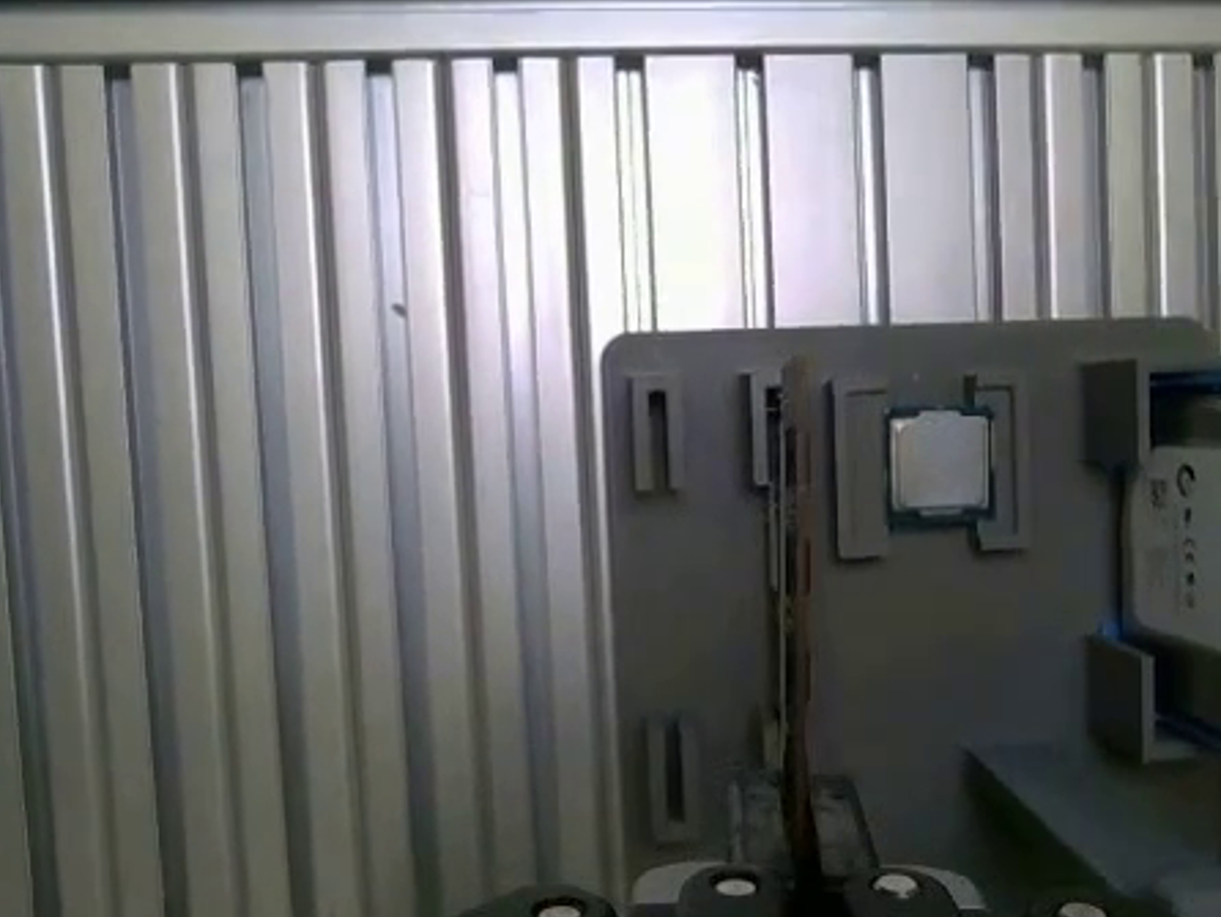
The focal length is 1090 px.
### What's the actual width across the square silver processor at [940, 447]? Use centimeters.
3.2 cm

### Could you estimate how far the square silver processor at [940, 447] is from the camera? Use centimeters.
34.5 cm

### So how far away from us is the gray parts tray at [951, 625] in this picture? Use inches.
14.2 in

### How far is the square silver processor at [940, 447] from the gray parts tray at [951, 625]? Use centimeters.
6.1 cm

